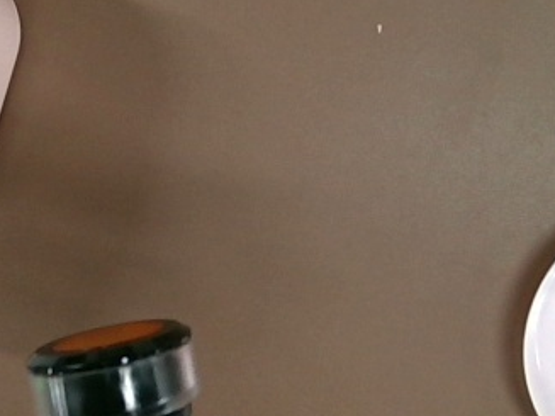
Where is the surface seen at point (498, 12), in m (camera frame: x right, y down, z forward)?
(0.127, -0.114, 0.405)

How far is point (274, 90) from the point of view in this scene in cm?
41.7

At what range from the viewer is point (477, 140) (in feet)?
1.351

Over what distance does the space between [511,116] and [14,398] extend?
376mm

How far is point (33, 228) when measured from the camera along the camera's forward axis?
433 millimetres

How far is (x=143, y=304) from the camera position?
433 mm

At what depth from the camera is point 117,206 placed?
429 millimetres

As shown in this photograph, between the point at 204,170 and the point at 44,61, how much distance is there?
0.131 m

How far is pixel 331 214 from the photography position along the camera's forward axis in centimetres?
42.1

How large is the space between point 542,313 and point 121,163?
0.275 m

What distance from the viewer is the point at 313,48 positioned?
16.27 inches

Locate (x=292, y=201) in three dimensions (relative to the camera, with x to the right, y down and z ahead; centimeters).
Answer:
(0.8, -0.4, 42.2)

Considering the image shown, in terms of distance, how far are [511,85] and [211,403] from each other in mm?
272

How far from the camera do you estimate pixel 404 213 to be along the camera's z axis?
418 millimetres

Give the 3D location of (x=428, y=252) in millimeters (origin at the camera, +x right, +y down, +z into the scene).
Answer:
(91, 27, 419)

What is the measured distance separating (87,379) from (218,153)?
31.0 centimetres

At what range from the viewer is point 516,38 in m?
0.406

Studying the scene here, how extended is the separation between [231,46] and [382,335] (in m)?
0.205

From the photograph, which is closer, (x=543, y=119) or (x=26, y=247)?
(x=543, y=119)
